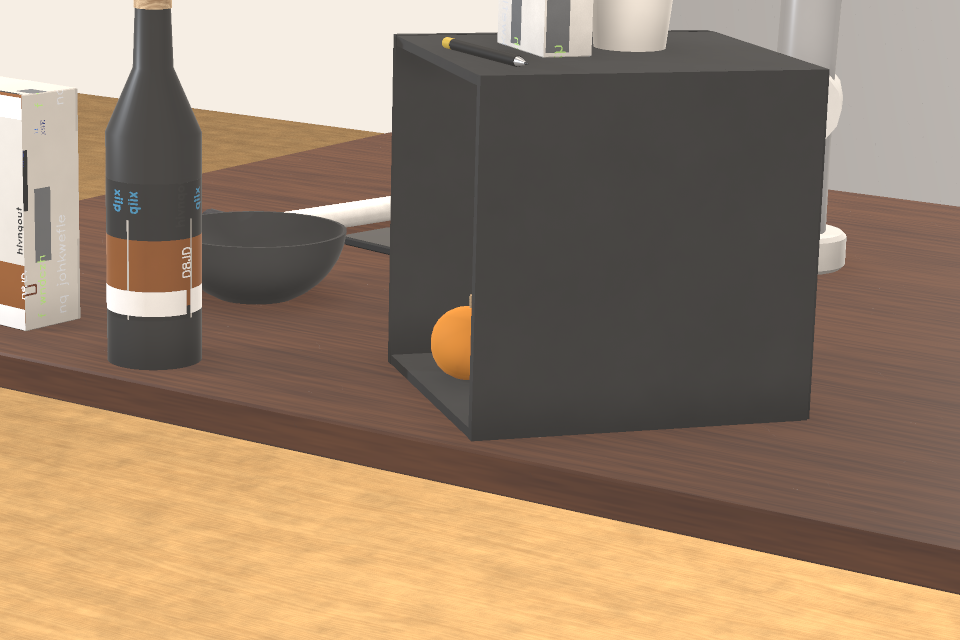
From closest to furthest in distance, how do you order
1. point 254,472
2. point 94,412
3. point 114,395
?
1. point 114,395
2. point 254,472
3. point 94,412

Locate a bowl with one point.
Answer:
(267, 265)

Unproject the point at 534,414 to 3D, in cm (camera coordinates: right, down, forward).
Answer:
(4.0, 6.9, 181.6)

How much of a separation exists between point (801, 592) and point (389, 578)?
2.031 ft

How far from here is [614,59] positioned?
72.77 inches

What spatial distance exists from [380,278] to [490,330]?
1.775 feet

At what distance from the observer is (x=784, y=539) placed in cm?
166.1

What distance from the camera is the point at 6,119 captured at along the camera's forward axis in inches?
81.04

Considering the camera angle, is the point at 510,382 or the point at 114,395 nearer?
the point at 510,382

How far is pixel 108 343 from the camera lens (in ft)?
6.554

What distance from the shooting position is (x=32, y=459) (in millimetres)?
4289

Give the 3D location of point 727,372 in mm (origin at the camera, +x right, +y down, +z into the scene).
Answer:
(185, 39, 1854)

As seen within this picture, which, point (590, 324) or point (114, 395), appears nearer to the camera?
point (590, 324)

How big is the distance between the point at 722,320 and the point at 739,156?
0.123m

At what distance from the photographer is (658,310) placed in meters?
1.826

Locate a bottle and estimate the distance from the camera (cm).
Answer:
(153, 208), 194.7 cm

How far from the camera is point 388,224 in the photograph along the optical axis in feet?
8.421

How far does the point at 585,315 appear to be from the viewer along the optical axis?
1.810 m

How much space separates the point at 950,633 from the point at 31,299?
188.2cm
